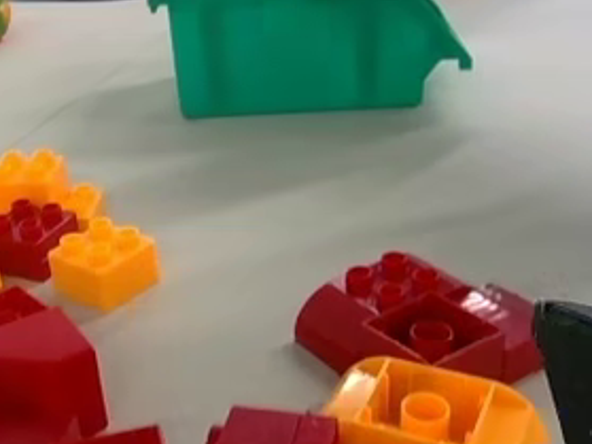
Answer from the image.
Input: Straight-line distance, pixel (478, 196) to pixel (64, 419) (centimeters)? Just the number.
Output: 23.2
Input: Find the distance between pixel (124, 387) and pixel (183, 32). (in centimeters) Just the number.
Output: 25.2
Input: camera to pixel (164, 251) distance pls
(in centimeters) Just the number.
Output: 36.2
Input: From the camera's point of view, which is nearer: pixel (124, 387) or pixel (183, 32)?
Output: pixel (124, 387)
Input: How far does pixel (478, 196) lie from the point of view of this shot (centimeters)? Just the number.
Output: 39.7
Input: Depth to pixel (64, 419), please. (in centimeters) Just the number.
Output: 23.3
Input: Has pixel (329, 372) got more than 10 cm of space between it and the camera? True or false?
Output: true
